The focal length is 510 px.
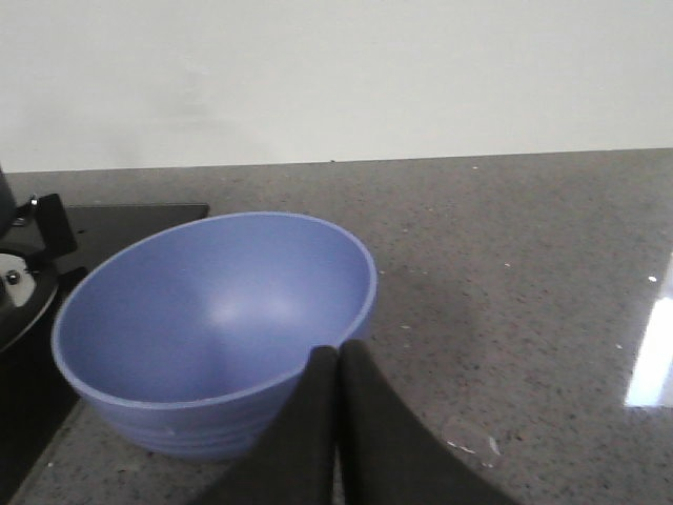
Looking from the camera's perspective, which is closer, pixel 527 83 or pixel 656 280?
pixel 656 280

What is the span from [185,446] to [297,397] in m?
0.138

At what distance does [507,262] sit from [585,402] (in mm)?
126

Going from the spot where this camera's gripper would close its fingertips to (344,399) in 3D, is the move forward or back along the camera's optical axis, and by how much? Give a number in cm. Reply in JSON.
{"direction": "back", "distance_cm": 2.7}

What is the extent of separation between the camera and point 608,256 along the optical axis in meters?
0.364

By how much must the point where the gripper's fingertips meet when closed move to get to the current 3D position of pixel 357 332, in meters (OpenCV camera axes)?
(0.006, 0.007, 0.100)

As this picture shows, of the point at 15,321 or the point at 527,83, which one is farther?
the point at 527,83

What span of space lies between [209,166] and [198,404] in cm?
40.0

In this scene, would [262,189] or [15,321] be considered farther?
[262,189]

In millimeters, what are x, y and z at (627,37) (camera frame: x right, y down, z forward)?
(266, -189, 482)

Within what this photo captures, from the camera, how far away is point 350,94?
20.81 inches

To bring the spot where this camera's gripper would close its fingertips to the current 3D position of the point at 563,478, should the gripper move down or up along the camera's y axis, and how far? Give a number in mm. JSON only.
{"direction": "down", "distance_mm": 71}

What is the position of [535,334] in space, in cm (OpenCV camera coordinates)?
(11.4, 5.4, 30.4)

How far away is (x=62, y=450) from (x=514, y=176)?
40.9 cm

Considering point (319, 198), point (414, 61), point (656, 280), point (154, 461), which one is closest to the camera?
point (154, 461)

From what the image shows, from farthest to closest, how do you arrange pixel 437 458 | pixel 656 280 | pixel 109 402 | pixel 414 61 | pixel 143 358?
pixel 414 61, pixel 656 280, pixel 143 358, pixel 109 402, pixel 437 458

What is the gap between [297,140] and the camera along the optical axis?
561mm

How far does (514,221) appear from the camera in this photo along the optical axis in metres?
0.415

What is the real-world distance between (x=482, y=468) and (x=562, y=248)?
199 millimetres

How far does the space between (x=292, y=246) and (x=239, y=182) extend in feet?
0.749

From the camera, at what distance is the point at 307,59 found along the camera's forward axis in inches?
20.21

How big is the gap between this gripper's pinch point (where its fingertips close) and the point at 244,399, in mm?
93

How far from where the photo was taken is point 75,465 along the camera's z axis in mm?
253

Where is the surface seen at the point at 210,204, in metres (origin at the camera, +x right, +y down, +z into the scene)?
(-0.122, -0.035, 0.483)

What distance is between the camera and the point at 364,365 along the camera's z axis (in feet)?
0.328

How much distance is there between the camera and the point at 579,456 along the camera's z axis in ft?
0.772

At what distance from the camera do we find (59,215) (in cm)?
37.7
